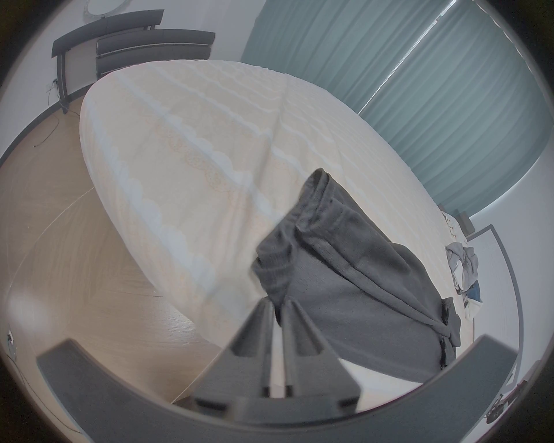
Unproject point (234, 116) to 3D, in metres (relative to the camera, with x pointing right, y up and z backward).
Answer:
(-0.056, 0.142, -0.175)

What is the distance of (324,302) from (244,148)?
0.165m

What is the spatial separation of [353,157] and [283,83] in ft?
1.271

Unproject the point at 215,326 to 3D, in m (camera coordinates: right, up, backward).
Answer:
(-0.042, -0.073, -0.086)

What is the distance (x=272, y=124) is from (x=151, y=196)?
0.184 metres

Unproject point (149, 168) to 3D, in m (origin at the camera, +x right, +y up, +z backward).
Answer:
(-0.103, 0.043, -0.096)

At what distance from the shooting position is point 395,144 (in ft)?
3.583

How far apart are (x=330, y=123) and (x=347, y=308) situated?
424 millimetres

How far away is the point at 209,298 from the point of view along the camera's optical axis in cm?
8.5

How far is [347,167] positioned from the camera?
0.244 metres

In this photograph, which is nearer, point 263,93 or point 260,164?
point 260,164

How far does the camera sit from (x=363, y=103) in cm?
102.9

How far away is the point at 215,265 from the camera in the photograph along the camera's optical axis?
0.093 metres

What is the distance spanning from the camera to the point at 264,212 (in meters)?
0.124

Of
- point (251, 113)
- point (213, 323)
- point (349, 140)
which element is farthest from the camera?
point (349, 140)

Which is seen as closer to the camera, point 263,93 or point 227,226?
point 227,226

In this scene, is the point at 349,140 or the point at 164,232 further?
the point at 349,140

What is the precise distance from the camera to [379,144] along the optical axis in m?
0.589

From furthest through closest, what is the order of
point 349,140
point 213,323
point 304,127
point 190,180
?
point 349,140 → point 304,127 → point 190,180 → point 213,323

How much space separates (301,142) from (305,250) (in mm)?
172

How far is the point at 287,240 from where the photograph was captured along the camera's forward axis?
4.41 inches

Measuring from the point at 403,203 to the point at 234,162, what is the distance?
1.384ft

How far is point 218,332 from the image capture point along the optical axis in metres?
0.087
